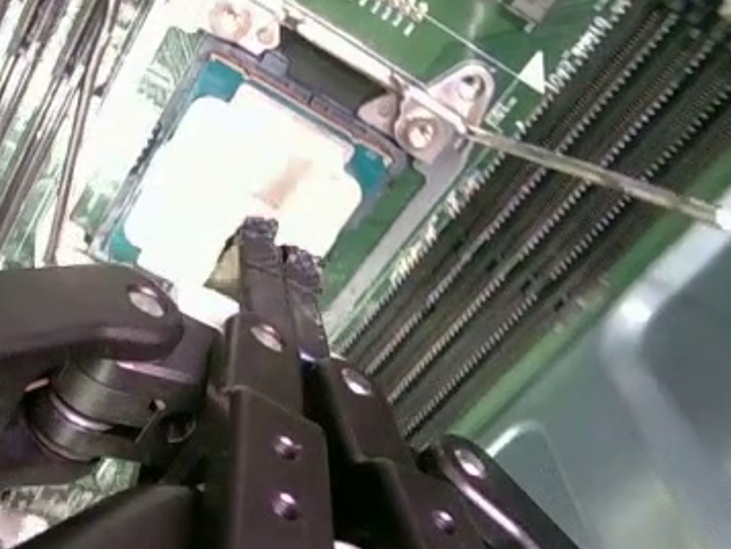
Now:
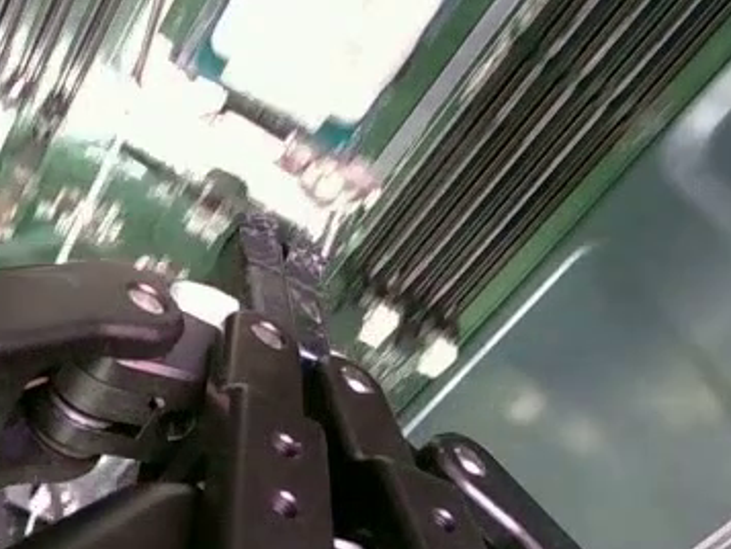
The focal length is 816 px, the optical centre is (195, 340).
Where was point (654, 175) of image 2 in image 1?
[590, 359]
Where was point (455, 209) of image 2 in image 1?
[387, 385]
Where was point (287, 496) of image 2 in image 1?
on the gripper
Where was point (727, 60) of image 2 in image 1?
[664, 247]
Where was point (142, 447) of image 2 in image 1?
on the gripper
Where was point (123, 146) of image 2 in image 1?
hidden
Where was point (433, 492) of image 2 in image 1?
on the gripper
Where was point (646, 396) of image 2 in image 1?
out of view
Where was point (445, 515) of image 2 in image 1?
on the gripper
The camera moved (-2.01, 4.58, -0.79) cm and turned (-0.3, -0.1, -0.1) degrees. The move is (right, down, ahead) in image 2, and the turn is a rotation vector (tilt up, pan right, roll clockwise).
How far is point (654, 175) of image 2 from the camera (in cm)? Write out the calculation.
Same point in image 1: (590, 359)
Lens distortion: small
With the camera's turn undone = (590, 359) rotated by (0.3, 0.1, 0.1) degrees = (592, 355)
Shift in y = 355 − 175 = 180 px
Pixels from centre = 355 − 340 = 15 px
Depth = (focal length × move down − pixels from centre × move ahead) / shift = (816 × 4.58 − 15 × (-0.79)) / 180 = (3737.28 − (-11.85)) / 180 = 3749.13 / 180 = 20.8 cm
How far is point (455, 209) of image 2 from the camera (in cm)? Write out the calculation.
Same point in image 1: (387, 385)
Lens distortion: small
With the camera's turn undone = (387, 385) rotated by (0.3, 0.1, 0.1) degrees = (388, 381)
Shift in y = 381 − 209 = 172 px
Pixels from centre = 381 − 340 = 41 px
Depth = (focal length × move down − pixels from centre × move ahead) / shift = (816 × 4.58 − 41 × (-0.79)) / 172 = (3737.28 − (-32.39)) / 172 = 3769.67 / 172 = 21.9 cm
